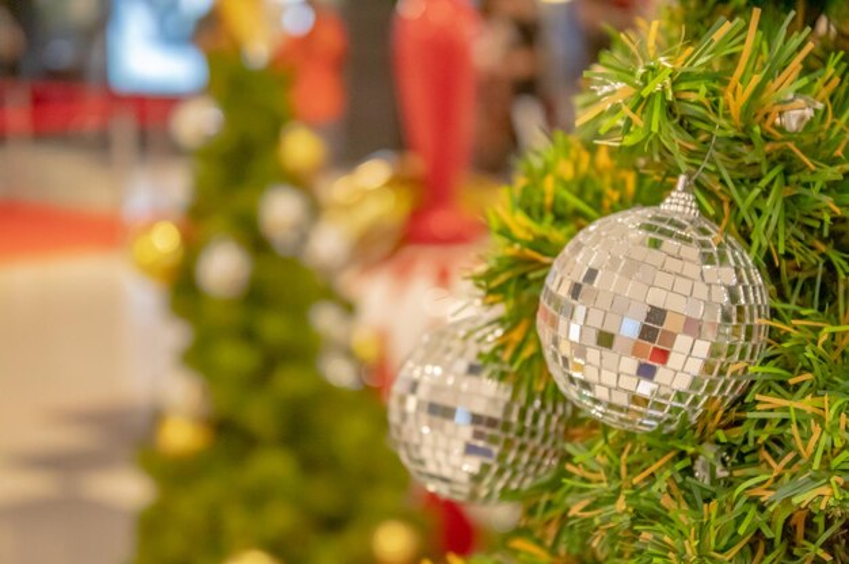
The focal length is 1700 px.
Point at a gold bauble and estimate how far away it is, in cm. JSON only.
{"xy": [373, 205], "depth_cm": 211.2}
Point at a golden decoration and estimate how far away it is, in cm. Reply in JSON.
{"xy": [159, 251], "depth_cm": 217.4}
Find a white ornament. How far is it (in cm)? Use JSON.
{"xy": [284, 218], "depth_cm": 215.1}
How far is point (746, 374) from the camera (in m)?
1.112
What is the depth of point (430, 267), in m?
2.091
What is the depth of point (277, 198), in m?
2.153
